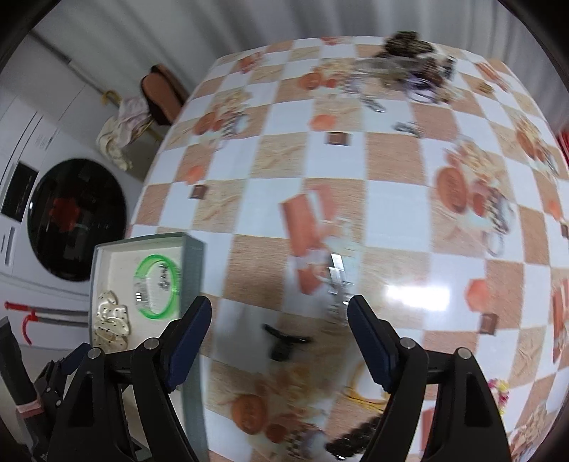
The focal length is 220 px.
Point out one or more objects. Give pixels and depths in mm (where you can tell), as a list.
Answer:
- small black clip [283,343]: 178 mm
- silver chain [338,281]

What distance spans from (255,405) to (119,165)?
0.974 meters

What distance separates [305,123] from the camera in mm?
239

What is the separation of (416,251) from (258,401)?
201 mm

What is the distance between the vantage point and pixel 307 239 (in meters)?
0.199

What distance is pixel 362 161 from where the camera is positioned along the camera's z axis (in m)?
0.202

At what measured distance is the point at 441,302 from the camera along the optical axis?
0.472ft

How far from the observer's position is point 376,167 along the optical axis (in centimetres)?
19.6

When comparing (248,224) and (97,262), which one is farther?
(97,262)

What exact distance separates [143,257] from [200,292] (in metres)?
0.112

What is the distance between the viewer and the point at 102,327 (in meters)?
0.195

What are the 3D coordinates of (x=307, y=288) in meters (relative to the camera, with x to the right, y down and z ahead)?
(0.025, 0.040, 0.187)

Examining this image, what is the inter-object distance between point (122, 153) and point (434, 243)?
0.973 m

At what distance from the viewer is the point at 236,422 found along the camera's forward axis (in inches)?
6.60

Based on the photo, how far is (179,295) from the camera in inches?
7.40

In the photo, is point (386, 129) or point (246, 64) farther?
point (246, 64)

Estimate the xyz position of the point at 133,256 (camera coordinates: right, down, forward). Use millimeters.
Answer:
(-208, 19, 264)

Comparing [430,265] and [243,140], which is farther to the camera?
[243,140]
